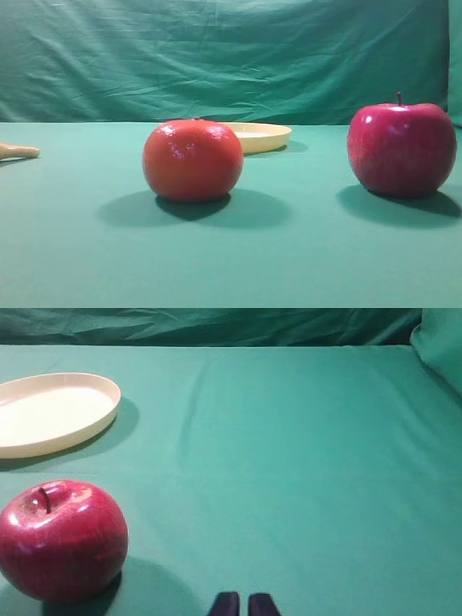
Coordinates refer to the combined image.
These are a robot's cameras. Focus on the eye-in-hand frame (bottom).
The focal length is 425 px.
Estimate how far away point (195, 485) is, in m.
0.39
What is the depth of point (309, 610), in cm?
27.5
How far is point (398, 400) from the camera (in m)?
0.51
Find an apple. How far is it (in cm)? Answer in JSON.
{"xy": [59, 539], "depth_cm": 24.3}
